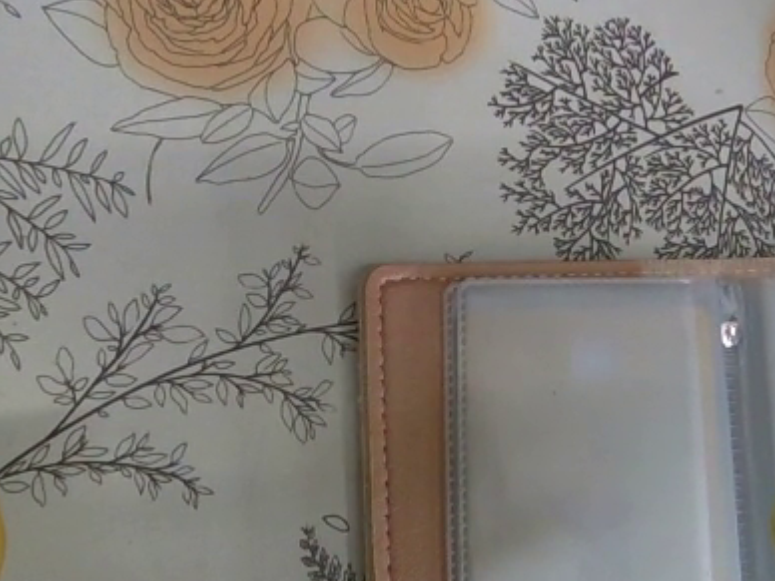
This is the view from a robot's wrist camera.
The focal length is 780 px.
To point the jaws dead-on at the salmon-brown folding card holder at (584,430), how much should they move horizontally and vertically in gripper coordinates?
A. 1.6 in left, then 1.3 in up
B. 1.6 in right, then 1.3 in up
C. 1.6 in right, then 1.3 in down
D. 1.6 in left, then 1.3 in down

C. 1.6 in right, then 1.3 in down

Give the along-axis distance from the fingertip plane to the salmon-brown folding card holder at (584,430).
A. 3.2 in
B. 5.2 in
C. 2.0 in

C. 2.0 in

